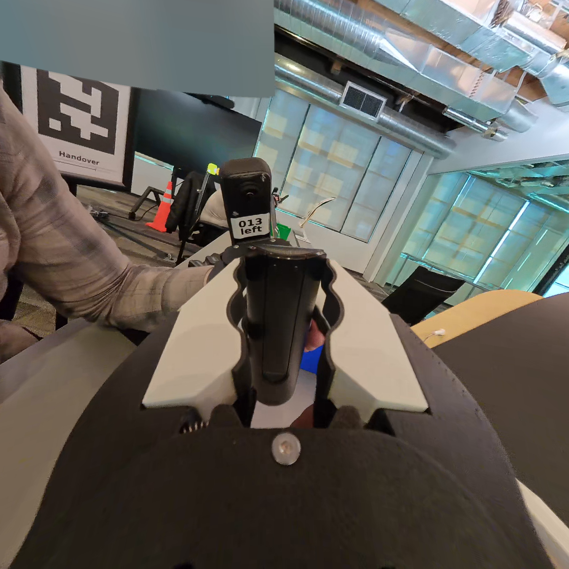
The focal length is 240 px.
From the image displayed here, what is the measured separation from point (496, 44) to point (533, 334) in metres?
3.12

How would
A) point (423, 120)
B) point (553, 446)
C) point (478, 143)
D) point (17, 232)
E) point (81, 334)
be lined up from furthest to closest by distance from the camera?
1. point (423, 120)
2. point (478, 143)
3. point (81, 334)
4. point (17, 232)
5. point (553, 446)

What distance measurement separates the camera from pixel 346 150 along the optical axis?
15.470 feet

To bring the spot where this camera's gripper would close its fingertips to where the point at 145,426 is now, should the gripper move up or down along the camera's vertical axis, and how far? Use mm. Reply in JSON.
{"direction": "down", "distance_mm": 49}

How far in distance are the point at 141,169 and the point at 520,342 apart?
17.673ft

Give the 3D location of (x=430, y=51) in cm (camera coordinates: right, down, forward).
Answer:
(154.1, -246.9, 252.6)

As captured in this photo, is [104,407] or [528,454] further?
[528,454]

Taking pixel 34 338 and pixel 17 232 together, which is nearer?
pixel 17 232

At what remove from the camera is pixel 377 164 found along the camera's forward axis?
15.747 ft

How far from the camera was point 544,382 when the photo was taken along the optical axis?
0.841 ft

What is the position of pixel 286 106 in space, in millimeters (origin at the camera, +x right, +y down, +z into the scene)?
(36, -3315, 4439)

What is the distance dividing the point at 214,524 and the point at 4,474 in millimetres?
344

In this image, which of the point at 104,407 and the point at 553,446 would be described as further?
the point at 553,446

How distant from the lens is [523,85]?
285.5cm

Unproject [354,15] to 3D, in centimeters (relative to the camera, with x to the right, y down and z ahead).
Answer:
(70.5, -269.3, 239.0)

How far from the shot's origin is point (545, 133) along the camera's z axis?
269.9 centimetres

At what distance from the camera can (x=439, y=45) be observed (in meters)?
2.66

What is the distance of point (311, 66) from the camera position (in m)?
3.96

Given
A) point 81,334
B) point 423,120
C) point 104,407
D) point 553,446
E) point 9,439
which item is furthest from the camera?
point 423,120

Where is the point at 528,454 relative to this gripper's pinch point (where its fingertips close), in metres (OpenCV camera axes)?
(0.221, 0.169, 0.064)

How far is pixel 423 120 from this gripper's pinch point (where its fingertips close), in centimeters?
545.5

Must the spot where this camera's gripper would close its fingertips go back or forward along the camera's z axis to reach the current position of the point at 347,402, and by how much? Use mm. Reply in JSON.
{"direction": "back", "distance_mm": 84}

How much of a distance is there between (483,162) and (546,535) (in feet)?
15.31

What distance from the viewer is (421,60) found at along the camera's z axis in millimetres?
2554

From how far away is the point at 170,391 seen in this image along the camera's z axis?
0.06 m

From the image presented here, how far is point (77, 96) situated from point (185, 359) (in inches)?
31.01

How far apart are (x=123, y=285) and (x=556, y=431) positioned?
555 mm
